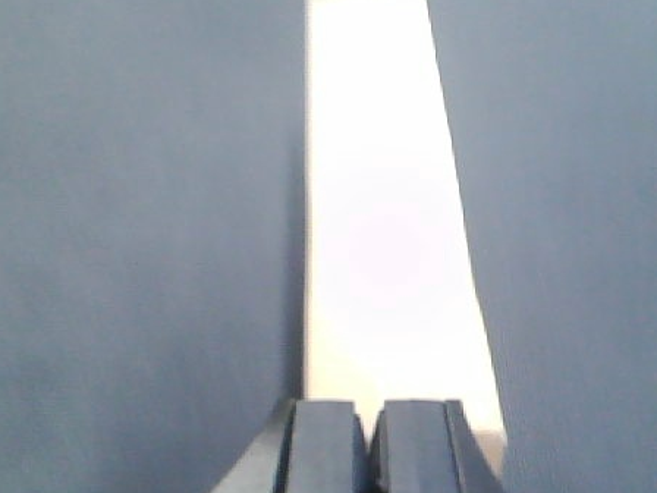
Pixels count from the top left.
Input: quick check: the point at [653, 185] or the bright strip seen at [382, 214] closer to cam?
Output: bright strip seen at [382, 214]
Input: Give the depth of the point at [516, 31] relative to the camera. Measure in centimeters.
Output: 59.8
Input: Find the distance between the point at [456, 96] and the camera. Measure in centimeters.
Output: 53.8
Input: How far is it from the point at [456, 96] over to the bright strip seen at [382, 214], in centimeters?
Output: 35.3
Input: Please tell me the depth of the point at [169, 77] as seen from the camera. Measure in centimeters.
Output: 55.2
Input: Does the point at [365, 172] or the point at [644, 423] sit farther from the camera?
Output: point at [644, 423]
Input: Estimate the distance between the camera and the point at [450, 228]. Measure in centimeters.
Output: 20.4
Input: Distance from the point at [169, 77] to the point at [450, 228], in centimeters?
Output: 39.9
